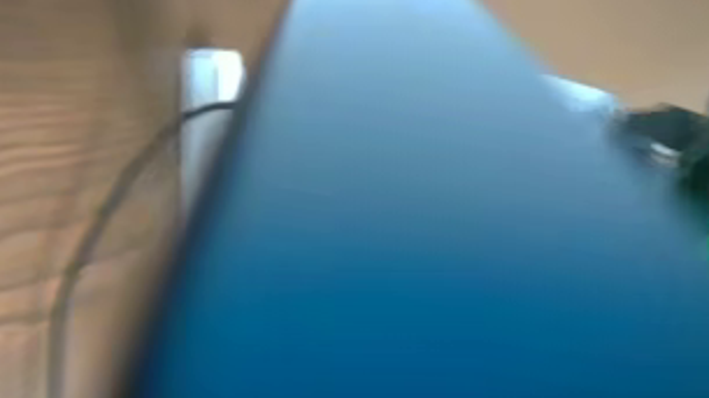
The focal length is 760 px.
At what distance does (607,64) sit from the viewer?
91.2 centimetres

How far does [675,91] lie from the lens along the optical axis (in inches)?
35.61

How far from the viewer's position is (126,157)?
0.46 meters

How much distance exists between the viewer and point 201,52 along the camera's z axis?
0.56 metres

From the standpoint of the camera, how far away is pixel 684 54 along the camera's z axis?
89.8cm

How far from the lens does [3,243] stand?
1.066ft

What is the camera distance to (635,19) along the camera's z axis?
901 millimetres

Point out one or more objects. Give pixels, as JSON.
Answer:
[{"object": "phone", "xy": [475, 327]}]

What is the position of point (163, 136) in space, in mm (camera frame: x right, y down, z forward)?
(-131, -43, 519)

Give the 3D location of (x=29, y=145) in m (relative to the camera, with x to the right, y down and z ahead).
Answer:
(-0.148, -0.024, 0.341)

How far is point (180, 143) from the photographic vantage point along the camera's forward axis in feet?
1.81
